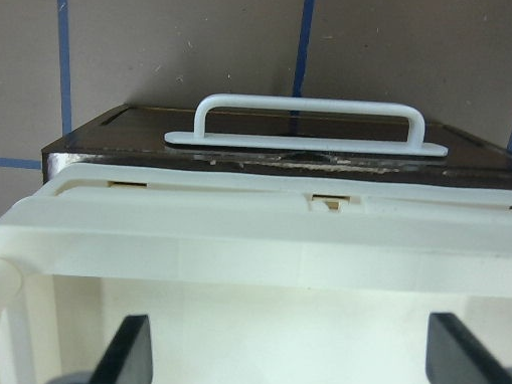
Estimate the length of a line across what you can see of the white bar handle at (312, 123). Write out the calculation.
Actual span ≈ 16.3 cm
Endpoints: (194, 118), (424, 129)
Span in pixels = √((424 - 194)² + (129 - 118)²) = 230 px
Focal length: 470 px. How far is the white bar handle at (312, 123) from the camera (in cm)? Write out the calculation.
Depth = focal length · actual span / span in pixels = 470 · 16.3 / 230 = 33.3 cm
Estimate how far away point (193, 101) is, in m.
0.493
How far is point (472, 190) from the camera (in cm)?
29.8
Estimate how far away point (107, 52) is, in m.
0.474
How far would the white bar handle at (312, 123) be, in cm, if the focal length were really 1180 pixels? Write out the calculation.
Depth = focal length · actual span / span in pixels = 1180 · 16.3 / 230 = 83.6 cm
